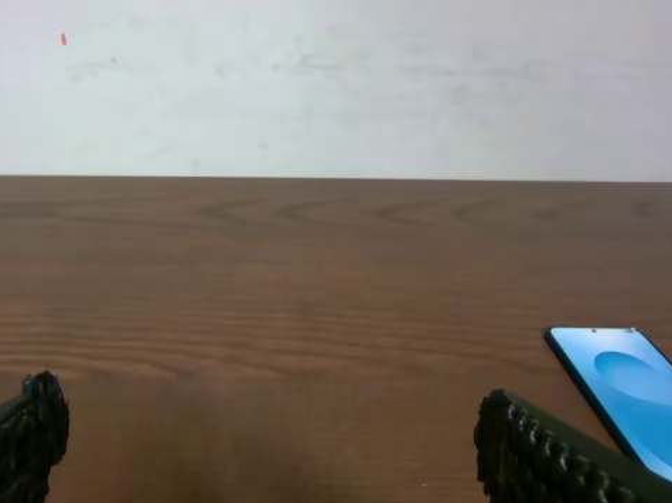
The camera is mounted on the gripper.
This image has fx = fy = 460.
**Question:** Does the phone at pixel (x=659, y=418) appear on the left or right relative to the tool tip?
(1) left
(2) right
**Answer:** 2

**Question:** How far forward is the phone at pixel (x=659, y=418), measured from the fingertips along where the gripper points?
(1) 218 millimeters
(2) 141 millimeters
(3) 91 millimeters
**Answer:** 2

